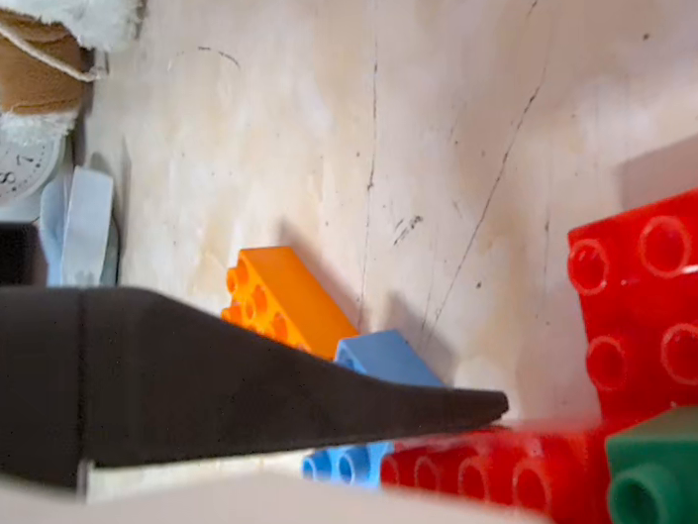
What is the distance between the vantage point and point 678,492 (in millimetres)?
86

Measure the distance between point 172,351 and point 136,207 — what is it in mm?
344

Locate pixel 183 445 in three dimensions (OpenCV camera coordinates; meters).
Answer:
(-0.021, 0.023, 0.100)

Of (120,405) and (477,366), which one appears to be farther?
(477,366)

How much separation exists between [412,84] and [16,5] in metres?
0.297

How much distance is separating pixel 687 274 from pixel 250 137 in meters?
0.213

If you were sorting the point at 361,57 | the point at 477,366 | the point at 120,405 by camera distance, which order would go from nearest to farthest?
the point at 120,405 → the point at 477,366 → the point at 361,57

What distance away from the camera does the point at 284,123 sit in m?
0.260

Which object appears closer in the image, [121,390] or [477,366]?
[121,390]

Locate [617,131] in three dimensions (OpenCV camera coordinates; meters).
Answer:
(0.056, -0.025, 0.130)

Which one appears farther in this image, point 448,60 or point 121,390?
point 448,60

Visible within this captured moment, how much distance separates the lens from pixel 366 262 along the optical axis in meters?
0.215

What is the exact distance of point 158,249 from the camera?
0.395m

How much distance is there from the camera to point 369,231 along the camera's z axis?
213 mm

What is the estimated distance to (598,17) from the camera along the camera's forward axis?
0.434 feet

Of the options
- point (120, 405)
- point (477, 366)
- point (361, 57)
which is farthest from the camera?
point (361, 57)

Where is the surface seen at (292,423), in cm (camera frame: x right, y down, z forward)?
(-0.7, 2.3, 10.9)

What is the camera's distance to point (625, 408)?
11.0 centimetres

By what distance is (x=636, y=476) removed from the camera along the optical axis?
8.9cm

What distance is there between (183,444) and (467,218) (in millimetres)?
97

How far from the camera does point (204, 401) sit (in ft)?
0.332

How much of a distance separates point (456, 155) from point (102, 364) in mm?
108

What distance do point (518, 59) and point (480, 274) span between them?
51mm
